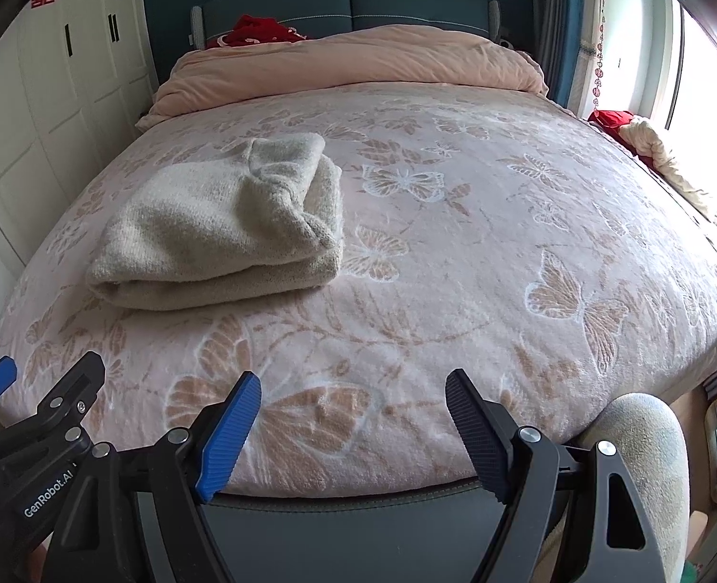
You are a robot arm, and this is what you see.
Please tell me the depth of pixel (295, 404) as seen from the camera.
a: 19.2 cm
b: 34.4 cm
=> a: 19.2 cm
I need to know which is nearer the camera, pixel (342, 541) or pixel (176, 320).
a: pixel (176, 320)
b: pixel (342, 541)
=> b: pixel (342, 541)
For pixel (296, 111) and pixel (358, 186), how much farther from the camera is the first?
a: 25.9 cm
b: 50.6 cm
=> a: 25.9 cm
